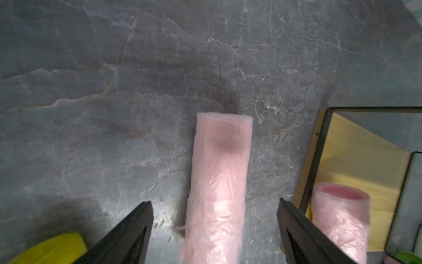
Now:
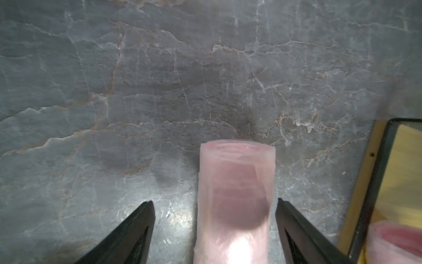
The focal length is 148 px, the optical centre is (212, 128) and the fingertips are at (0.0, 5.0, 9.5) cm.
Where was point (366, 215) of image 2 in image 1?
[312, 178]
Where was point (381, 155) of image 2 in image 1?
[322, 134]
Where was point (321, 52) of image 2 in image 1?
[285, 54]
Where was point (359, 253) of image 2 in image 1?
[306, 207]
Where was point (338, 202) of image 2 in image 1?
[294, 170]
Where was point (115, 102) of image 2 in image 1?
[123, 73]
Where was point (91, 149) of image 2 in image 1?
[99, 113]
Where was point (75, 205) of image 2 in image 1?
[78, 163]
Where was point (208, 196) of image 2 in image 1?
[204, 148]
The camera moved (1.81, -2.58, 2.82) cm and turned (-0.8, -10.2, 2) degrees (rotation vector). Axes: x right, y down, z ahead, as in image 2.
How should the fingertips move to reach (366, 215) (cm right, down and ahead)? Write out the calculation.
In image 1: (312, 178)
Lens distortion: small
Corrected for the turn = (312, 178) rotated by (0.8, 10.2, -2) degrees = (358, 179)
Shift in y = 179 - 215 = -36 px
Pixels from centre = 179 - 128 = 51 px
Depth = (focal length * move down - pixels from centre * move ahead) / shift = (148 * (-2.58) - 51 * 2.82) / (-36) = (-381.84 - 143.82) / (-36) = -525.66 / (-36) = 14.6 cm
Right of the camera: about 15.3 cm
Down from the camera: about 8.1 cm
From the fingertips = (right, down, depth) - fingertips = (15.3, 8.1, 14.6) - (0.0, 5.0, 9.5) = (15.3, 3.1, 5.1) cm
Is that point where the fingertips would close? no
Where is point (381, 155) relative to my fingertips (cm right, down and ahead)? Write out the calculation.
In image 1: (322, 134)
Lens distortion: small
Corrected for the turn = (322, 134) rotated by (0.8, 10.2, -2) degrees = (370, 128)
Shift in y = 128 - 155 = -27 px
Pixels from centre = 128 - 128 = 0 px
Depth = (focal length * move down - pixels from centre * move ahead) / shift = (148 * (-2.58) - 0 * 2.82) / (-27) = (-381.84 - 0) / (-27) = -381.84 / (-27) = 14.1 cm
Right of the camera = (x - centre x) * depth / focal length = (381 - 212) * 14.1 / 148 = 16.1 cm
Down from the camera = (y - centre y) * depth / focal length = (155 - 128) * 14.1 / 148 = 2.6 cm
From the fingertips = (right, down, depth) - fingertips = (16.1, 2.6, 14.1) - (0.0, 5.0, 9.5) = (16.1, -2.4, 4.6) cm
Is that point where the fingertips would close? no
